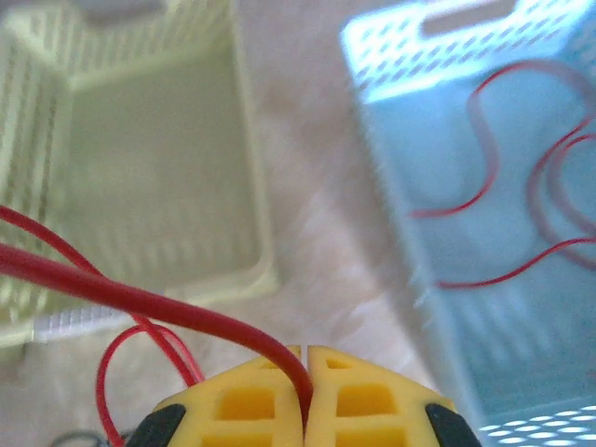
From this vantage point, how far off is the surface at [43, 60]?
It's 14.0 in away.
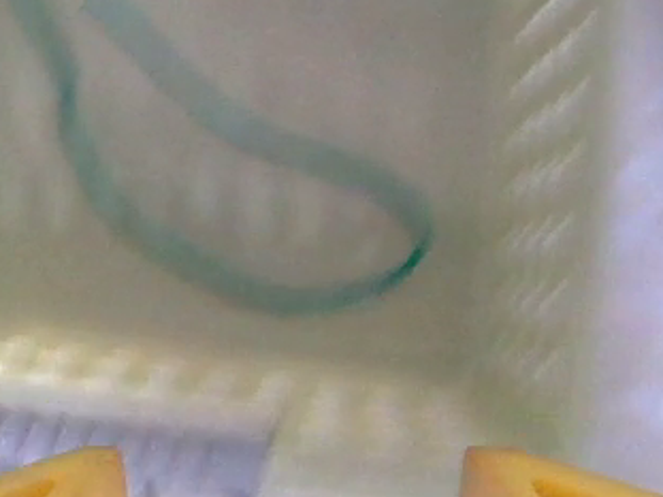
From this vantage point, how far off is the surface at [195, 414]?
It's 7.3 in away.
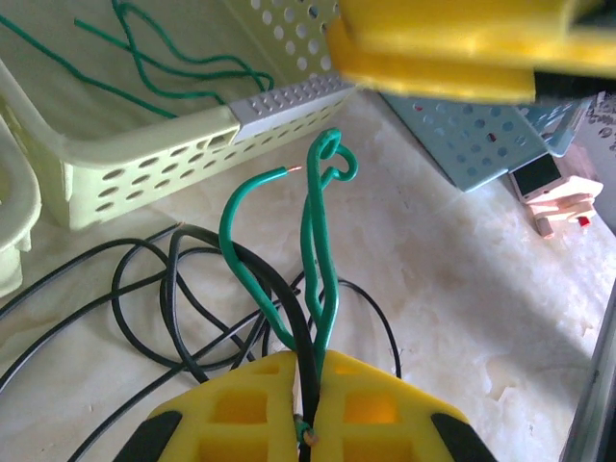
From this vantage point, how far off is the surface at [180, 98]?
It's 9.3 in away.
